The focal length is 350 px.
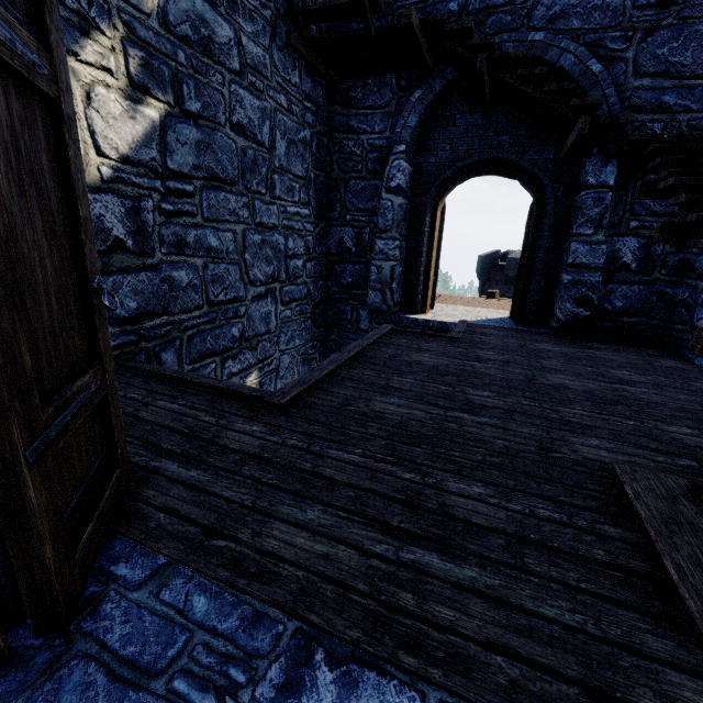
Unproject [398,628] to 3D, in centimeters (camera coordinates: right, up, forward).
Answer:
(16, -97, 123)

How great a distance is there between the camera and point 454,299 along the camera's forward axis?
9.59 metres

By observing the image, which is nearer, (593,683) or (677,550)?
(593,683)

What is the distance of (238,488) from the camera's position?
1.89 meters

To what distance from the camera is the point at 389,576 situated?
1428mm

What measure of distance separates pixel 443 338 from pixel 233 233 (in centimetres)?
333

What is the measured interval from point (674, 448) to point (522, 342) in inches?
116

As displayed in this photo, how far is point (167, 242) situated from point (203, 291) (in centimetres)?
75

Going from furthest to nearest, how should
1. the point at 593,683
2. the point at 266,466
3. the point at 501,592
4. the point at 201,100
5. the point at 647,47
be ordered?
the point at 647,47 > the point at 201,100 > the point at 266,466 > the point at 501,592 > the point at 593,683

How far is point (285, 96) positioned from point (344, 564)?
20.4 feet

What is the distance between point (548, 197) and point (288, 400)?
18.6 ft

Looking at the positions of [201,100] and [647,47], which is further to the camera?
[647,47]

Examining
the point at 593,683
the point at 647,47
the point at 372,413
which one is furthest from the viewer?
the point at 647,47

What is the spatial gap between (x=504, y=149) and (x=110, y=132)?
5767 millimetres

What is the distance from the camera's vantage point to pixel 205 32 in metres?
3.89

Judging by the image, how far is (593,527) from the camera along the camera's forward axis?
1.74 meters

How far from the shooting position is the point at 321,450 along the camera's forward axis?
89.1 inches

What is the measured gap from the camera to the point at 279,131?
17.5ft

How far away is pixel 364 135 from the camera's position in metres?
6.43

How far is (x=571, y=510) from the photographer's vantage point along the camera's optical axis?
1.85m

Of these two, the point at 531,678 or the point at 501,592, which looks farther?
the point at 501,592

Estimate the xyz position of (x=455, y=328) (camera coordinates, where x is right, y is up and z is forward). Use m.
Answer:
(1.71, 0.37, 5.79)

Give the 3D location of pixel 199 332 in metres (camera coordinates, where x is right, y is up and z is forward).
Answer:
(-1.94, 0.24, 4.47)
